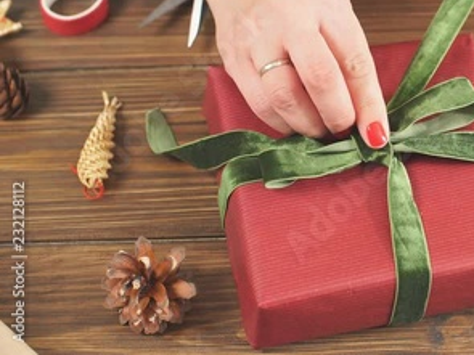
Could you tell me the width of the pine cone at pixel (148, 288)? Measure in centimetres.
5.2 cm

Could you tell me the width of the dried wood ornament at pixel (98, 150)? Measure in centimetres.
1.9 cm

